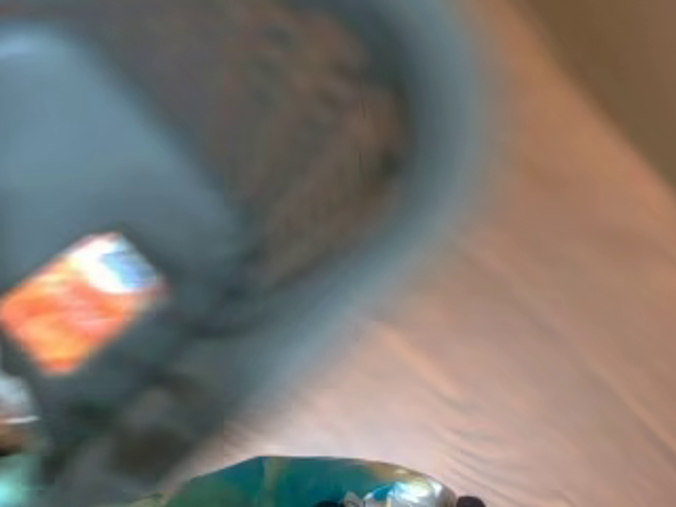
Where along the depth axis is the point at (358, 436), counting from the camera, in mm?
Roughly 465 mm.

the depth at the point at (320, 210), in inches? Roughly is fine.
Roughly 13 in.

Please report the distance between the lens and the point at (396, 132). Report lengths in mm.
Roughly 225 mm.

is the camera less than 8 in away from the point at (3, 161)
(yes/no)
No.

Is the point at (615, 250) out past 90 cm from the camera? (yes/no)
No.

